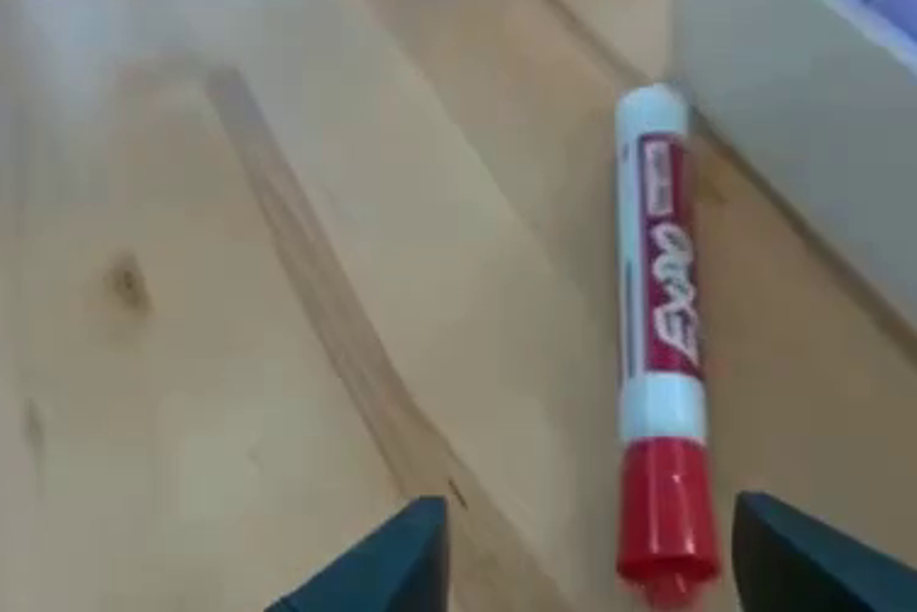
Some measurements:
* **three-part TCP move to the red-and-white marker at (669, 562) (centimetres):** 1 right, 2 down, 2 forward
